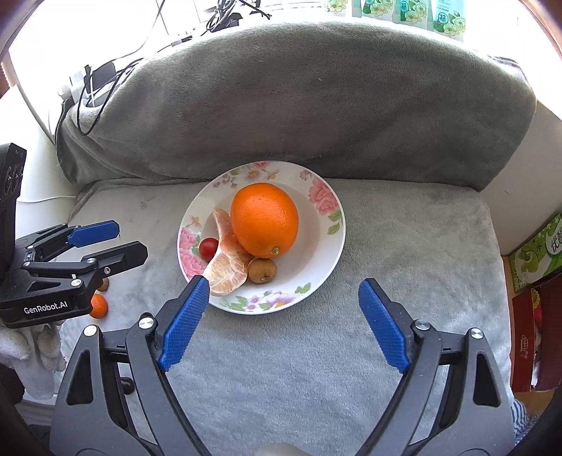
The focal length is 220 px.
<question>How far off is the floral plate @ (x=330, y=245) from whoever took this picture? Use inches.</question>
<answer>7.8 inches</answer>
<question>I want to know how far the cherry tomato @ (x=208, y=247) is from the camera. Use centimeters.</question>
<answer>21.0 centimeters</answer>
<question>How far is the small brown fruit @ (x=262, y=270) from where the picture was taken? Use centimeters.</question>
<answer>19.5 centimeters</answer>
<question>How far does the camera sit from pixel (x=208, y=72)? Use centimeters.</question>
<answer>15.8 centimeters</answer>
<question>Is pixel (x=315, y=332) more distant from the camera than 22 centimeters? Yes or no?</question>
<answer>no</answer>
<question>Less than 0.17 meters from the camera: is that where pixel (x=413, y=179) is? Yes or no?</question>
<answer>no</answer>
